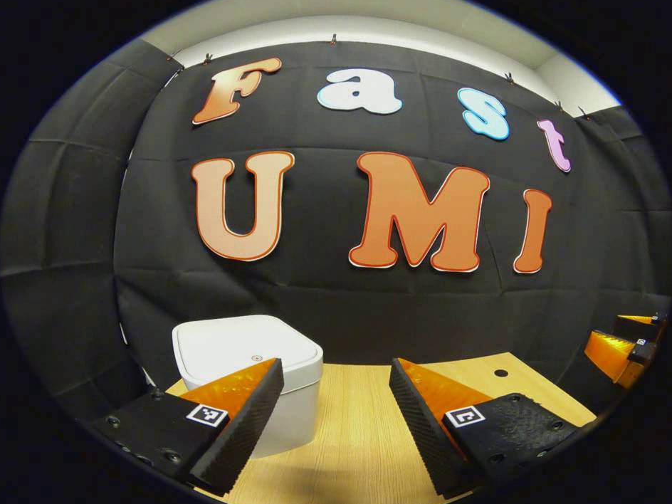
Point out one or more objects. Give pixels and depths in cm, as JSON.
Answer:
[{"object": "white bin", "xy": [291, 409], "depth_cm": 28.0}]

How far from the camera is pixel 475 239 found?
0.541 meters

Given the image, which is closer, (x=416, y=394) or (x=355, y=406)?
(x=416, y=394)

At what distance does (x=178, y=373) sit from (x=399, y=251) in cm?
93.6

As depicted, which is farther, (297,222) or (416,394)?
(297,222)

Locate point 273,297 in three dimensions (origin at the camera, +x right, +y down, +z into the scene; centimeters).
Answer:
(-17.2, 13.9, 58.6)

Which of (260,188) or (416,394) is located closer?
(416,394)

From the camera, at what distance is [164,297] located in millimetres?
566

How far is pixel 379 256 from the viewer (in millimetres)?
561

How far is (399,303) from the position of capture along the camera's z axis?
1.910 feet

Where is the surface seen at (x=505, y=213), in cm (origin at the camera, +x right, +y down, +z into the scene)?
(50.3, -13.1, 52.3)

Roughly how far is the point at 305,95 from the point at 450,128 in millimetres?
450

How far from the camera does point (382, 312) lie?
1.927 feet

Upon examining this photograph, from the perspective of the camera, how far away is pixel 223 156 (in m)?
0.548

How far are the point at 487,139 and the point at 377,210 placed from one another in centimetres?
47.0

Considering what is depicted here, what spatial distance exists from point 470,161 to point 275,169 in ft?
1.783

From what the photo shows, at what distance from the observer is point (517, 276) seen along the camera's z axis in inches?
21.64

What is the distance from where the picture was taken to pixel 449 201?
0.533 m
